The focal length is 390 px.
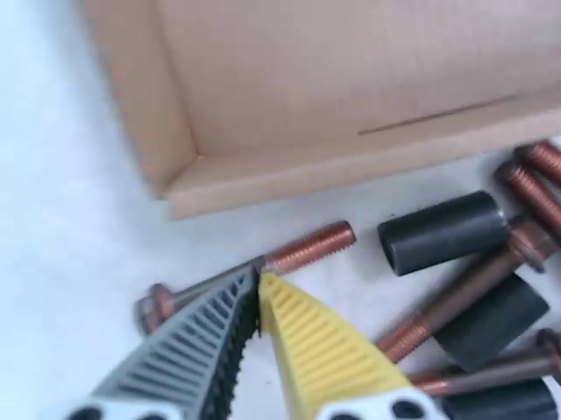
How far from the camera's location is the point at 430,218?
0.12m

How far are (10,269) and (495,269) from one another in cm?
16.6

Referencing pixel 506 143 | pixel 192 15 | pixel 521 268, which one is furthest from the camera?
pixel 521 268

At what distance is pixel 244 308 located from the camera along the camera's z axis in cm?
11.3

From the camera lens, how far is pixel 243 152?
0.13m

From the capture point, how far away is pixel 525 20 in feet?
0.40

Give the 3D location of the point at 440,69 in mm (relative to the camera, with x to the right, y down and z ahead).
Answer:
(50, -45, 126)

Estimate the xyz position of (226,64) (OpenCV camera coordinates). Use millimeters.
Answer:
(-17, -46, 124)

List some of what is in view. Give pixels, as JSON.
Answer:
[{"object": "cardboard box", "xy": [175, 114]}]

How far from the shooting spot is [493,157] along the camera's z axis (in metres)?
0.13

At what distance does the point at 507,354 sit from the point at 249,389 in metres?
0.10

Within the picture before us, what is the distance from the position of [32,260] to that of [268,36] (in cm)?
11.1

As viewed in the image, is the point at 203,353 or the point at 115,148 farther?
the point at 115,148

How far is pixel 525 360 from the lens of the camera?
140mm

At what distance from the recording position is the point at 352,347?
96 mm

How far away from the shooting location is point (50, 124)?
0.427ft

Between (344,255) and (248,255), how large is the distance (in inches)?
1.35

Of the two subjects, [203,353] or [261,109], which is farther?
[261,109]
